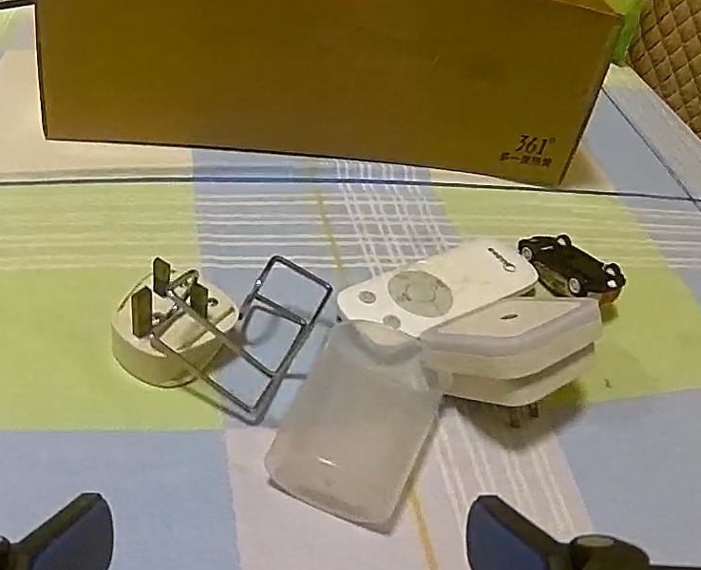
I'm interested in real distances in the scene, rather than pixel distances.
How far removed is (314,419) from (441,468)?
55 mm

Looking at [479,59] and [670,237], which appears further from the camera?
[670,237]

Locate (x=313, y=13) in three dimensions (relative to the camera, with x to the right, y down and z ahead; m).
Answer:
(-0.017, -0.143, 0.355)

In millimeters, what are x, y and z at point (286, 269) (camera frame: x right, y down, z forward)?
(-32, -8, 350)

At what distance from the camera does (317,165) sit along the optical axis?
420 mm

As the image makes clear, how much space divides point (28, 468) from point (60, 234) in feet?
0.46

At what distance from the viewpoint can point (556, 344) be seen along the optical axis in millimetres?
266

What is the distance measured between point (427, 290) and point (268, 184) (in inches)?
4.76

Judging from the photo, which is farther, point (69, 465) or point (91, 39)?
point (91, 39)

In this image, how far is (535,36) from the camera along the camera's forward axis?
1.232 feet

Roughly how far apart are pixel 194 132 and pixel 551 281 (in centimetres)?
21.9

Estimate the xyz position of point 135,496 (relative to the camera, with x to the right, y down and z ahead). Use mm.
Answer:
(-78, 76, 241)

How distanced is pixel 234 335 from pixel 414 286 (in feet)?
0.29

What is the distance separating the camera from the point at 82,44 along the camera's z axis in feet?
1.15

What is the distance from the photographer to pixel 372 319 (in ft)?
1.02

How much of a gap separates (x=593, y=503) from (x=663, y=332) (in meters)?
0.14

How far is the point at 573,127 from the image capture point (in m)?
0.42

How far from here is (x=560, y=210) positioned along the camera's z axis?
439 millimetres

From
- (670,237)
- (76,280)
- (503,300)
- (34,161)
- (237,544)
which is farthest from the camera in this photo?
(670,237)

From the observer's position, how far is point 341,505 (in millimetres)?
253

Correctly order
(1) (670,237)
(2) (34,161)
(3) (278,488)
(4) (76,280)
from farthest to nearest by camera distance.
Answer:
(1) (670,237) → (2) (34,161) → (4) (76,280) → (3) (278,488)

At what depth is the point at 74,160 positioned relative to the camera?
38.3cm

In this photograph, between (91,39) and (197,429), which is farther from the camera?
(91,39)
